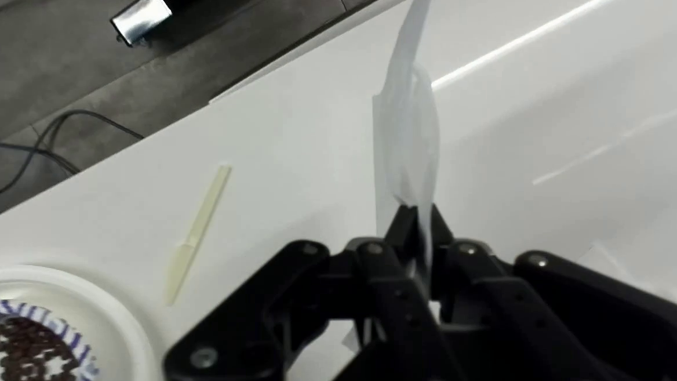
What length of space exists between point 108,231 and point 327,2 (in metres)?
0.944

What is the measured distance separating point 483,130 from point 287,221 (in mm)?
201

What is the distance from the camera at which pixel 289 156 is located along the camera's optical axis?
1.265 feet

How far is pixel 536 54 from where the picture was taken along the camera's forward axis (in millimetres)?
386

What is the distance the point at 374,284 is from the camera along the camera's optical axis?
105 millimetres

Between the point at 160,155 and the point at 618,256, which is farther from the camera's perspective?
the point at 618,256

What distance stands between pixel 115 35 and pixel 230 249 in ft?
3.206

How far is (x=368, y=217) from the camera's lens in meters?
0.405

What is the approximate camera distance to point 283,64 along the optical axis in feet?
1.233

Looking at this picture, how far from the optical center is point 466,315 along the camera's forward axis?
0.113 metres

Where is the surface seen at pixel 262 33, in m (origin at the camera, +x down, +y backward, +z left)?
(-0.423, -1.140, 0.204)

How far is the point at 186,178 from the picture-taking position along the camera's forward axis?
1.252 feet

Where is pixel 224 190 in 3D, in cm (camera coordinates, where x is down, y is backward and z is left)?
(0.0, -38.7, 10.5)

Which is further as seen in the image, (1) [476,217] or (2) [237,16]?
(2) [237,16]

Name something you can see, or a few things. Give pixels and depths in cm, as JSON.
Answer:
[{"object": "white dish", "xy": [124, 321], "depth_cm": 39.0}, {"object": "pale knife", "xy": [200, 228], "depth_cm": 39.2}, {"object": "white counter", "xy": [300, 152], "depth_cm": 38.6}]

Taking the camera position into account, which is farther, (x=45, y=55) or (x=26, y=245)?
(x=45, y=55)

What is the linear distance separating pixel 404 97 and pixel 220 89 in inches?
42.93

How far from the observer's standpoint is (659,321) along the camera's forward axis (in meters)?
0.096
